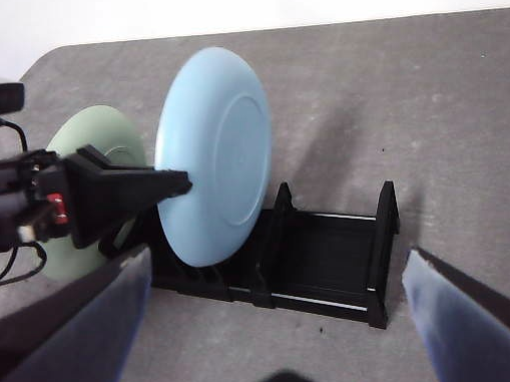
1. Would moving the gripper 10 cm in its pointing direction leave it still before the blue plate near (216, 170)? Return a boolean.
true
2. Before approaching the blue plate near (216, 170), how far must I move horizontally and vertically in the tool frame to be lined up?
left by 5.2 cm and down by 6.6 cm
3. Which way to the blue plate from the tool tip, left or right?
left
